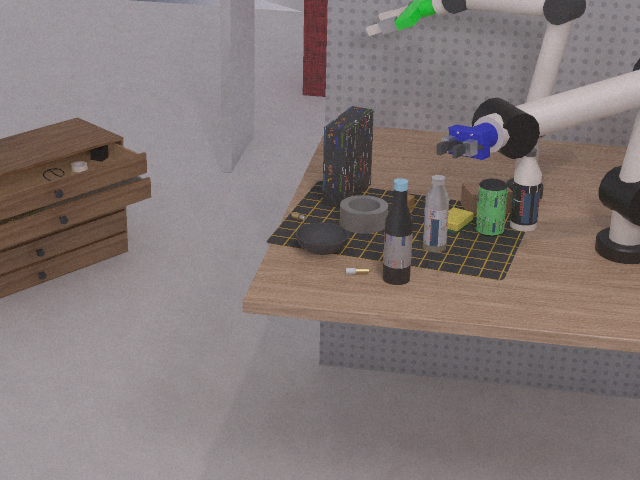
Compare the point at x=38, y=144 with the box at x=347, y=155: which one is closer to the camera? The box at x=347, y=155.
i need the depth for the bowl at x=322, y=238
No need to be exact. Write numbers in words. Three hundred ten centimetres.
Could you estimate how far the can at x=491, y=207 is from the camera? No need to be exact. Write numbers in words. Three hundred twelve centimetres.
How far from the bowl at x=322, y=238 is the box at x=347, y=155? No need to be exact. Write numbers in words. Twenty-four centimetres.
